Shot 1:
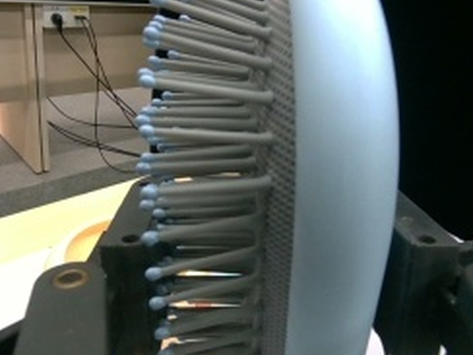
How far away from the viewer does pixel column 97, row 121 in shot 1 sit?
about 2.25 meters
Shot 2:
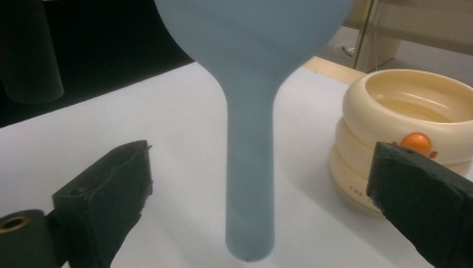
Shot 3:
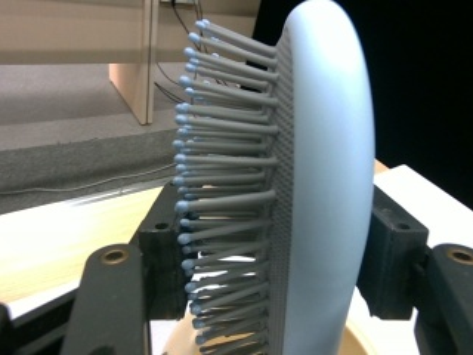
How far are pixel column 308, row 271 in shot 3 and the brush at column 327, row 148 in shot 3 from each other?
about 0.03 meters
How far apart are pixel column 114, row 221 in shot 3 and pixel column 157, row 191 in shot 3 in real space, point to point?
about 0.06 meters
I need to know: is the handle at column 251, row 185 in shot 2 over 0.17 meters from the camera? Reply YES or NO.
NO
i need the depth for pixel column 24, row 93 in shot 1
about 1.59 meters
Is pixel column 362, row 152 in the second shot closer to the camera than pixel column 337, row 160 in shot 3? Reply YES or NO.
NO
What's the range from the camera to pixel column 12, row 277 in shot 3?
about 0.26 meters
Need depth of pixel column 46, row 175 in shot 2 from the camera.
about 0.27 meters
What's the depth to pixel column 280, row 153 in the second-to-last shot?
about 0.28 meters
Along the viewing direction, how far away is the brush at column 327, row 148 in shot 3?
about 0.06 meters
